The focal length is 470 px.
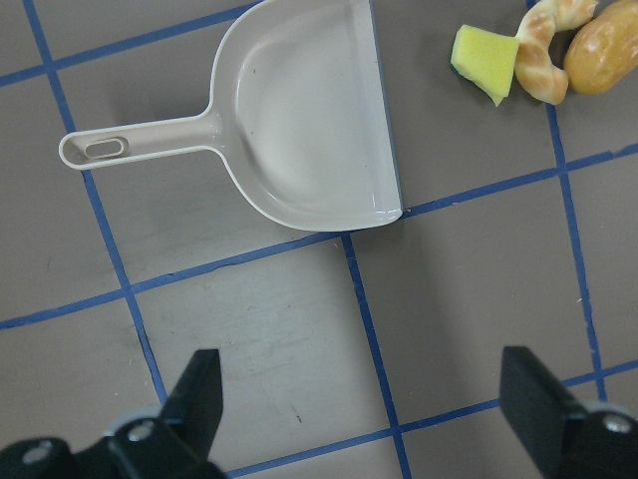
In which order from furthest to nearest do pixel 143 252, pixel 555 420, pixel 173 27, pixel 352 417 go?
pixel 352 417
pixel 143 252
pixel 173 27
pixel 555 420

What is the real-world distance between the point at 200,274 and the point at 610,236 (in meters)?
0.441

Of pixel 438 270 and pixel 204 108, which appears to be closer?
pixel 204 108

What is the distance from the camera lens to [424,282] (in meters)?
0.501

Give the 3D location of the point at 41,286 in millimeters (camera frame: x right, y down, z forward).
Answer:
(-299, 50, 486)

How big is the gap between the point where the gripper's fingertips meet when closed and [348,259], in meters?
0.336

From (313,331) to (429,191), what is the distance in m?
0.194

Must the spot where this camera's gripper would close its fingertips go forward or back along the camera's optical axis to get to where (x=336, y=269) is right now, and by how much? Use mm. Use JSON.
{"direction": "forward", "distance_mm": 336}

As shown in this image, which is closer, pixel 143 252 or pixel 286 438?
pixel 143 252

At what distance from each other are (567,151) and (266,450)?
18.16 inches

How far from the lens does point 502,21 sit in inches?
18.44

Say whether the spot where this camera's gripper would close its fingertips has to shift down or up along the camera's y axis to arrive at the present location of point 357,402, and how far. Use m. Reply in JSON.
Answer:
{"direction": "down", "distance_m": 0.144}

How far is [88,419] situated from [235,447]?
165 mm

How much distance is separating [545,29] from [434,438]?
1.465 feet

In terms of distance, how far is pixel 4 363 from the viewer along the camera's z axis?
49.8 centimetres

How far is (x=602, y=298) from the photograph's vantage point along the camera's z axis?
1.680 ft

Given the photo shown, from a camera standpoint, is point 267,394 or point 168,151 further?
point 267,394

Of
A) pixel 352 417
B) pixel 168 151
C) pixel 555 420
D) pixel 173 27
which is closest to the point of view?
pixel 555 420

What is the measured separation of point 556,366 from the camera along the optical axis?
0.522 metres

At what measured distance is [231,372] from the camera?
0.509 metres

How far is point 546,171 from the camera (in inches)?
19.25

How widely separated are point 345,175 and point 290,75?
0.366 ft

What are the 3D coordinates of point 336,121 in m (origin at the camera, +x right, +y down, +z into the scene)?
(0.009, -0.118, 0.468)

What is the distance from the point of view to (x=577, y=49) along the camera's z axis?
0.451 metres

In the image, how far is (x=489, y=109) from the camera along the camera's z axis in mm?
478

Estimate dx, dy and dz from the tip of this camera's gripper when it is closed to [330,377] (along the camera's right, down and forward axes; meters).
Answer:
(-0.008, 0.114, 0.354)

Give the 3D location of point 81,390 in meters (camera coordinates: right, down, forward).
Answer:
(-0.268, 0.165, 0.506)
